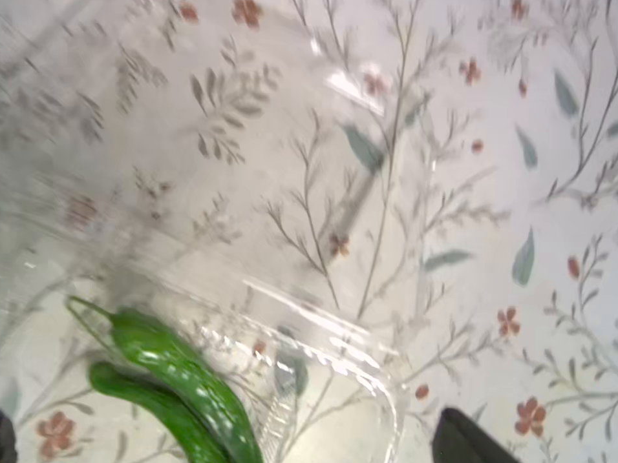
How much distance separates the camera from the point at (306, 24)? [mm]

approx. 233 millimetres

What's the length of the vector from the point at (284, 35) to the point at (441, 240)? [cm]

approx. 13.4 centimetres

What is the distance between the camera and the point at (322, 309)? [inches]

approx. 8.9 inches

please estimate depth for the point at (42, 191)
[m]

approx. 0.175 metres

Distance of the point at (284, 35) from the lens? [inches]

approx. 9.0 inches

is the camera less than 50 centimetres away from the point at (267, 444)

yep

